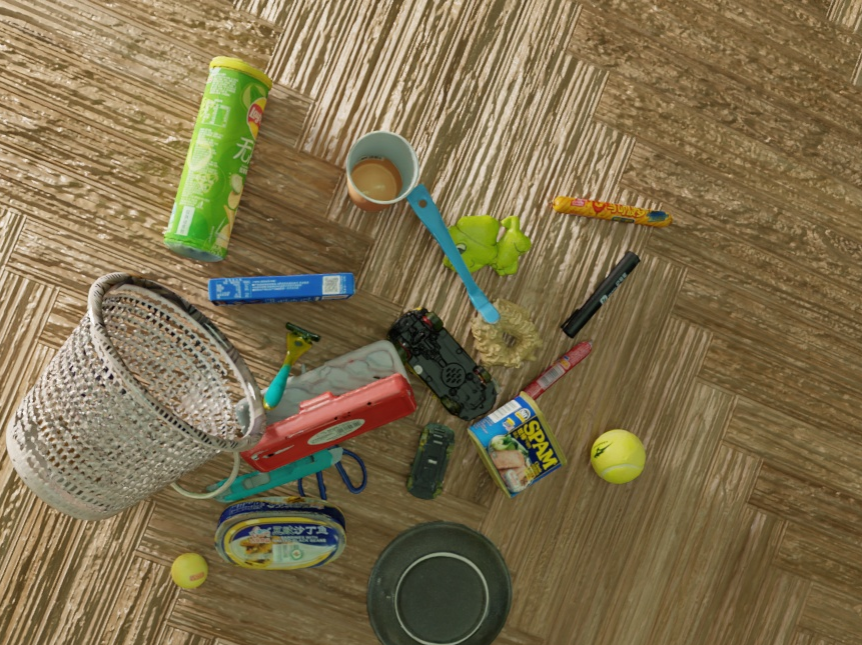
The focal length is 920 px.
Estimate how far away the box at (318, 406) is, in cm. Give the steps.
Edge pixels: (243, 457), (412, 389)
Actual span parallel to the image plane ≈ 20.7 cm
Apparent span = √((412 - 243)² + (457 - 389)²) = 182 px
Depth = focal length · actual span / apparent span = 920 · 20.7 / 182 = 104.6 cm
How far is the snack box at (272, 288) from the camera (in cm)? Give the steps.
Edge pixels: (208, 292), (355, 286)
Actual span parallel to the image plane ≈ 16.6 cm
Apparent span = √((355 - 208)² + (292 - 286)²) = 147 px
Depth = focal length · actual span / apparent span = 920 · 16.6 / 147 = 103.9 cm
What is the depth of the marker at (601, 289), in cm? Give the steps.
Edge pixels: (637, 254), (565, 334)
Actual span parallel to the image plane ≈ 13.3 cm
Apparent span = √((637 - 565)² + (334 - 254)²) = 108 px
Depth = focal length · actual span / apparent span = 920 · 13.3 / 108 = 113.3 cm
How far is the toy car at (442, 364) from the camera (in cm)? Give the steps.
Edge pixels: (399, 317), (487, 413)
Actual span parallel to the image plane ≈ 15.5 cm
Apparent span = √((487 - 399)² + (413 - 317)²) = 130 px
Depth = focal length · actual span / apparent span = 920 · 15.5 / 130 = 109.7 cm
